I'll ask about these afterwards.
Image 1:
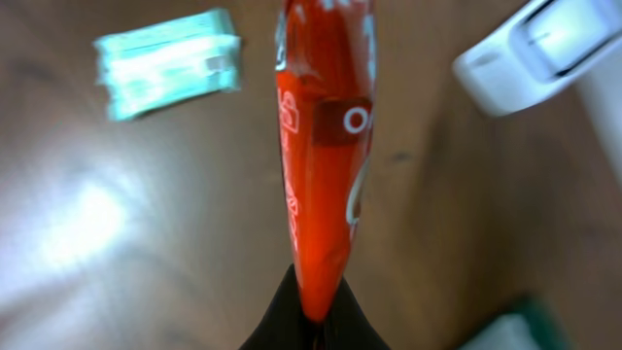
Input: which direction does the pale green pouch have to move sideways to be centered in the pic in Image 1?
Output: right
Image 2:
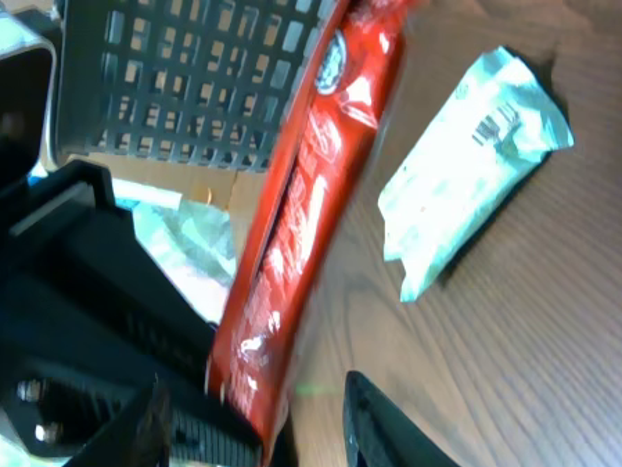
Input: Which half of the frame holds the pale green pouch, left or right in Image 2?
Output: right
